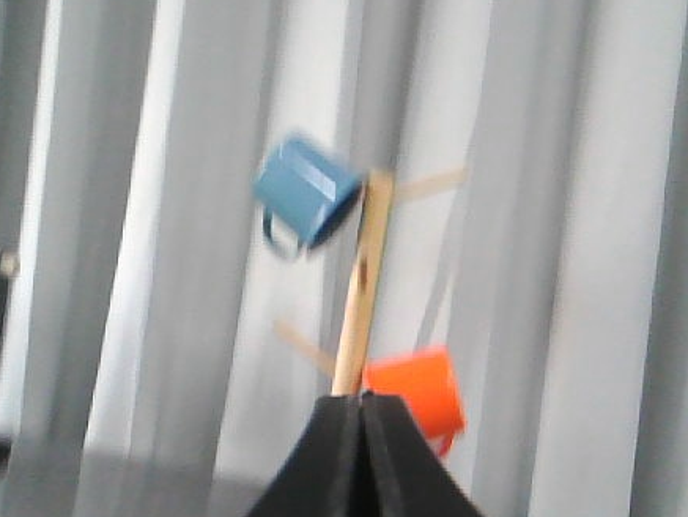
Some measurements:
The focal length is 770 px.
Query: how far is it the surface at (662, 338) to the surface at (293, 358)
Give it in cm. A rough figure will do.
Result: 36
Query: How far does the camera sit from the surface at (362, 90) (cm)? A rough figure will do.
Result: 78
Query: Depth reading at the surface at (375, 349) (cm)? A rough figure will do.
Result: 77
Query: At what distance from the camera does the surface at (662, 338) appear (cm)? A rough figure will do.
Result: 75
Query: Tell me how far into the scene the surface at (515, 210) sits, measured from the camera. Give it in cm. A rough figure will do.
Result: 75
